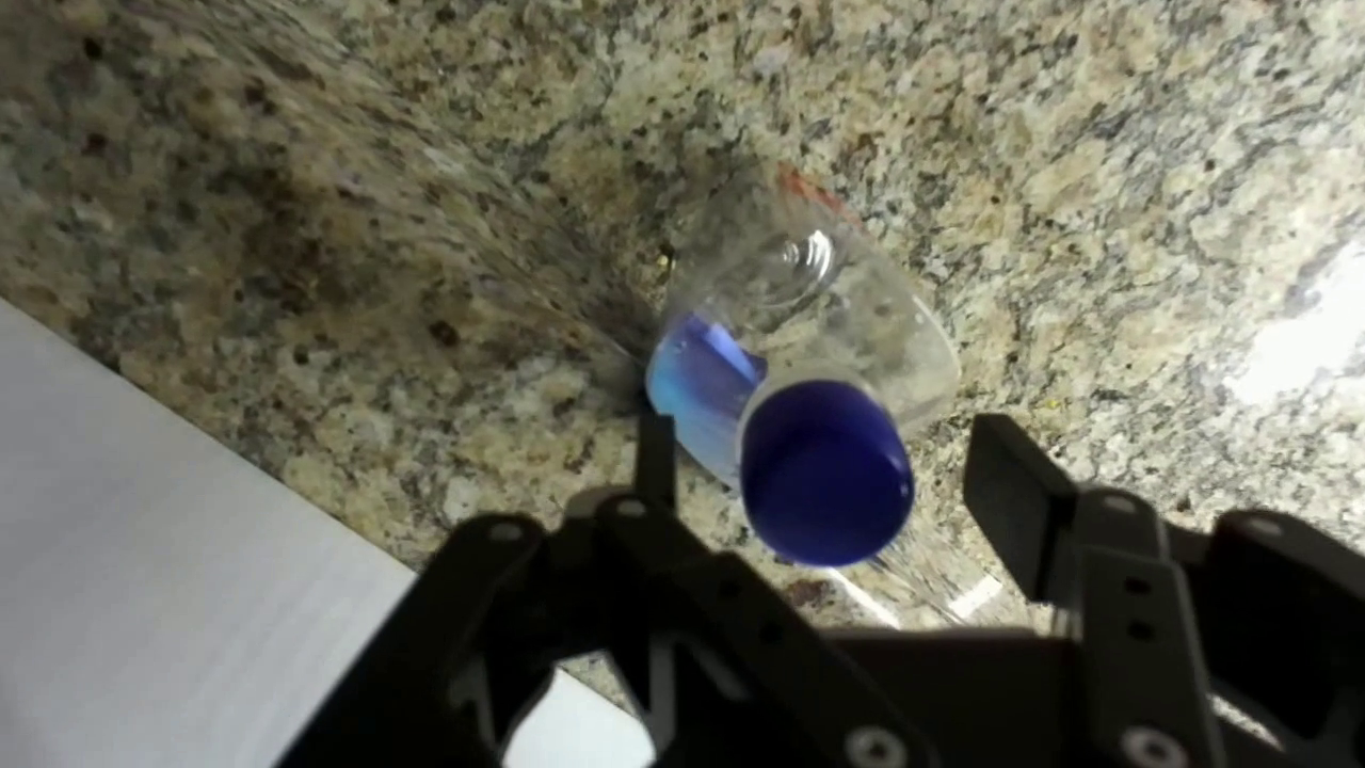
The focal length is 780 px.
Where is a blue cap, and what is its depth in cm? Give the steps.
Pixel: (826, 478)
Opposite edges: (794, 384), (853, 562)
Span in the image = √((853 - 794)² + (562 - 384)²) = 188 px
True span ≈ 3.4 cm
Depth = focal length · true span / span in the image = 780 · 3.4 / 188 = 14.1 cm
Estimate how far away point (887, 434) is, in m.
0.135
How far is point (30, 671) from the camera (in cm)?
14.3
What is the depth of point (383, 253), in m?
0.187
